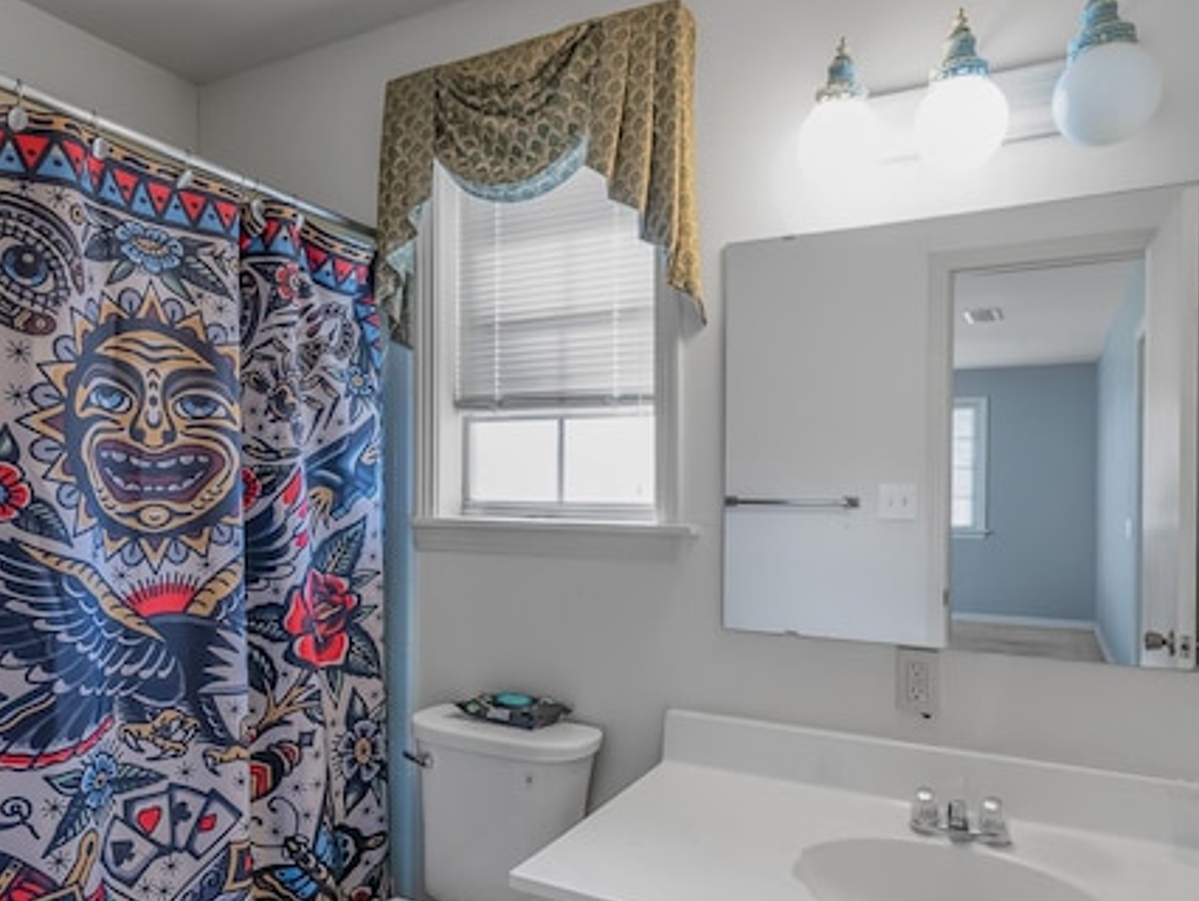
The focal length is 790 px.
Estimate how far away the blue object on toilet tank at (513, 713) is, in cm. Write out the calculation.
Opposite edges: (459, 701), (566, 718)
Actual size ≈ 23.1 cm
Apparent size = sqrt((566 - 459)^2 + (718 - 701)^2) = 108 px
Distance from the camera = focal length * actual size / apparent size = 790 * 23.1 / 108 = 169.0 cm
